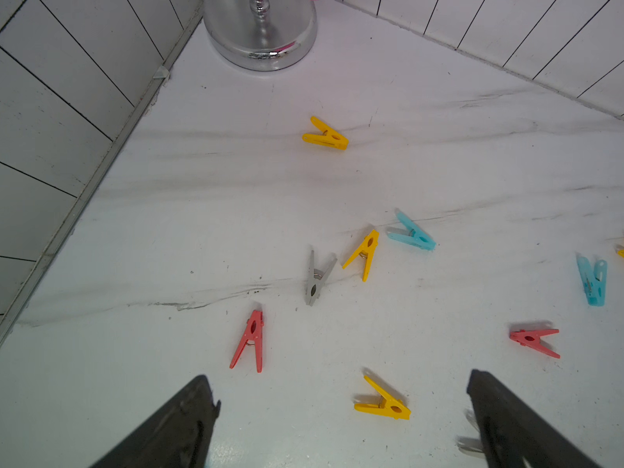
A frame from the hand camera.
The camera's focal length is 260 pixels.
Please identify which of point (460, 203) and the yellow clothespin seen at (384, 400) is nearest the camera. Going with the yellow clothespin seen at (384, 400).
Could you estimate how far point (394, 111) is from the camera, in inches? 13.7 in.
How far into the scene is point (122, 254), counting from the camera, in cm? It's 29.5 cm away.
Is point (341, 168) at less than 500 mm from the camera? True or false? True
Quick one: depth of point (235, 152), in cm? Roughly 32.6 cm.
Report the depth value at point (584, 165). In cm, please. About 33.8 cm.
